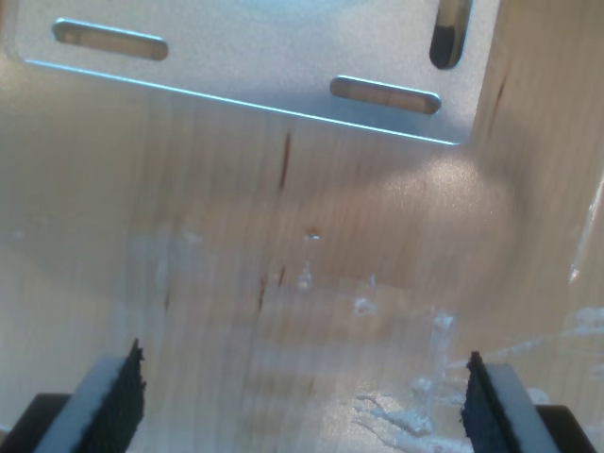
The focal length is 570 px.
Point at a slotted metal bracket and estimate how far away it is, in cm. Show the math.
Pixel: (275, 57)
Endpoints: (91, 70), (484, 70)
Apparent span = 484 - 91 = 393 px
True span ≈ 10.9 cm
Depth = focal length × true span / apparent span = 570 × 10.9 / 393 = 15.8 cm
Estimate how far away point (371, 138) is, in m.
0.169
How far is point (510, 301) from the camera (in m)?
0.178
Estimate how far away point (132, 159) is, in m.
0.167
